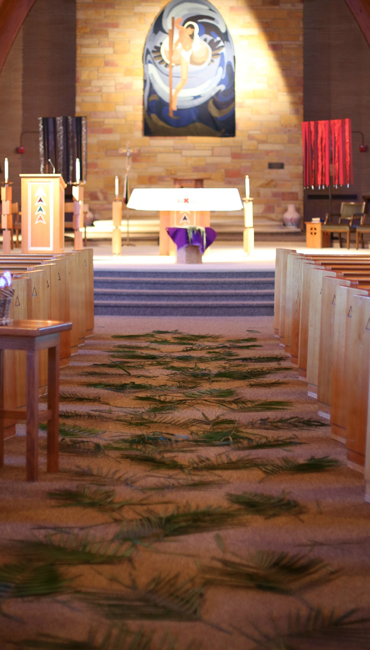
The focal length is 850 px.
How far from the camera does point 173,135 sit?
14.9 metres

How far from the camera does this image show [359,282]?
3.89 meters

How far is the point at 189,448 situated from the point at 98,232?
11.0m

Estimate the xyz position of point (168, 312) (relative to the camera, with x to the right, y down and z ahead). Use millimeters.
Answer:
(-150, -112, 7686)

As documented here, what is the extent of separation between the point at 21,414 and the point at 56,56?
42.1 feet

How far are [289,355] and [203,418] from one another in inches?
71.8

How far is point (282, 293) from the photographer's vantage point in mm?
6184

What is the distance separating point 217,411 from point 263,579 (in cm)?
185

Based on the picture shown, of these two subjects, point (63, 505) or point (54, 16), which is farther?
point (54, 16)

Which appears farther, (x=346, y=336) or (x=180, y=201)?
(x=180, y=201)

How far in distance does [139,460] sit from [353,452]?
0.81 m

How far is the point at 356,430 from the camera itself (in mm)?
3176

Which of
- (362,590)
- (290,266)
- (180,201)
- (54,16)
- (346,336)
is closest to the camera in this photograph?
(362,590)

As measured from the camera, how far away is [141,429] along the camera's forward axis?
3745 mm

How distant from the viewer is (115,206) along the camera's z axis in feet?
35.0

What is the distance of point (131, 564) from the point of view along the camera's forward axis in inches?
91.3

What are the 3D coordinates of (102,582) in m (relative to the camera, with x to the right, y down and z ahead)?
(-0.21, 0.66, 2.21)

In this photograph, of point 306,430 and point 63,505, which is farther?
point 306,430

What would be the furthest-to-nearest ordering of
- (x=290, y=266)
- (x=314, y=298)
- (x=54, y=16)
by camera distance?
1. (x=54, y=16)
2. (x=290, y=266)
3. (x=314, y=298)

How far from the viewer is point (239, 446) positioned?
3460 millimetres

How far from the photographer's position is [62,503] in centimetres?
282

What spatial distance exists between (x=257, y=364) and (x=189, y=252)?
4148mm

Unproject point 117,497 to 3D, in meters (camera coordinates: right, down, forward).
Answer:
(-0.22, 0.58, 2.86)
